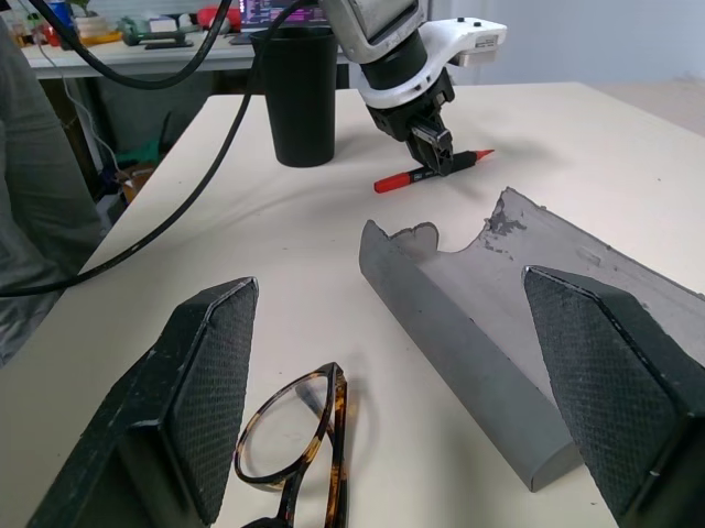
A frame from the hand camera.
camera depth of point (532, 253) = 26 centimeters
Euclidean distance point (468, 282) to the black cup @ (294, 92) = 23 centimeters
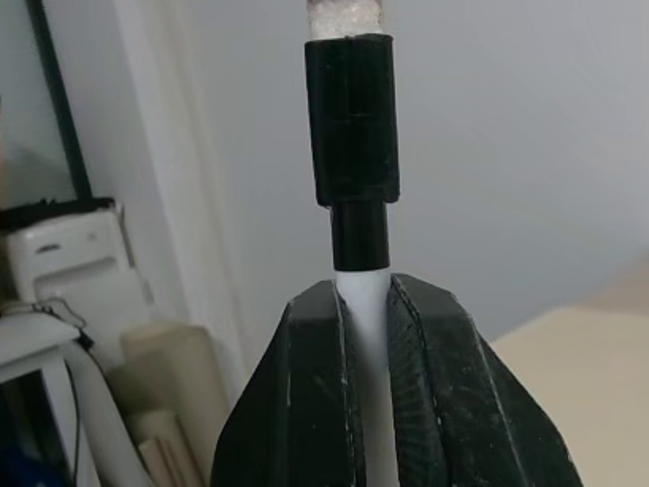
camera depth of point (334, 78) = 9 centimeters
Euclidean distance the white marker @ (353, 175) to point (489, 397) = 4 centimeters
